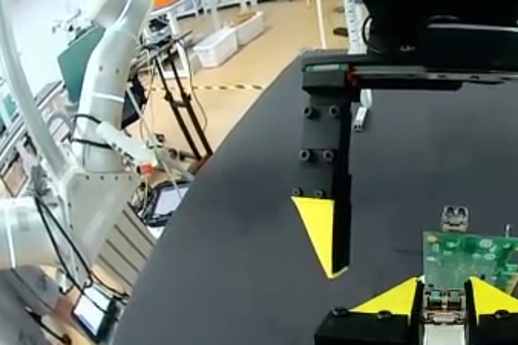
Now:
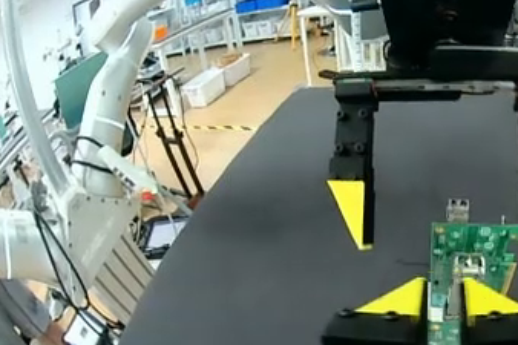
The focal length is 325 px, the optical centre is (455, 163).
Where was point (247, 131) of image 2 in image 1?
[257, 91]
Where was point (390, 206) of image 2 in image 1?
[393, 183]
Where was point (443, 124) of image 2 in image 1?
[455, 93]
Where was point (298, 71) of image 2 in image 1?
[312, 29]
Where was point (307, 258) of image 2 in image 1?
[303, 239]
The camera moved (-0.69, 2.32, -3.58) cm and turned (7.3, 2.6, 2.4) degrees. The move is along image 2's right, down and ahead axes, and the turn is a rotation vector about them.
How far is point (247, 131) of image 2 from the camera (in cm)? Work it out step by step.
Match in image 1: (257, 91)
Lens distortion: too large to triangulate
Depth by eye: about 201.6 cm
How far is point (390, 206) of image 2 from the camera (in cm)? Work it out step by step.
Match in image 1: (393, 183)
Lens distortion: small
Corrected for the turn = (393, 183) rotated by (-7.3, -2.6, -2.4) degrees = (378, 229)
Disparity in y = 229 - 206 = 23 px
Pixels from centre = 229 - 163 = 66 px
Depth = (focal length * move down - pixels from centre * move ahead) / disparity = (325 * 2.32 - 66 * (-3.58)) / 23 = (754 - (-236.28)) / 23 = 990.28 / 23 = 43.1 cm
